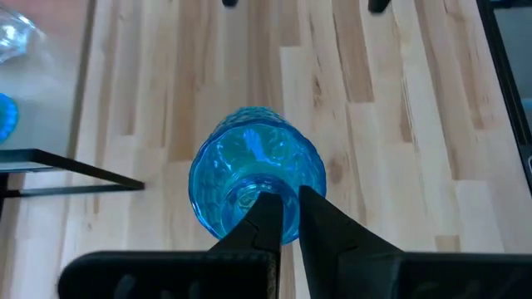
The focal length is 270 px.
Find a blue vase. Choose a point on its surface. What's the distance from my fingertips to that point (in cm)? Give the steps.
Where the fingertips would meet: pixel (292, 199), depth ≈ 11.0 cm
Blue vase: pixel (258, 157), depth ≈ 11.6 cm
Ahead = object depth − fingertip depth = 11.6 − 11.0 = 0.6 cm
Right of the fingertips ≈ -1.4 cm
Down from the fingertips ≈ -1.7 cm
Distance = √(ahead² + right² + down²) = √(0.6² + (-1.4)² + (-1.7)²) = 2.3 cm
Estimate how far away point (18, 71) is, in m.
0.26
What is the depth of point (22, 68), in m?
0.26
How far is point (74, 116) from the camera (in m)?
0.25
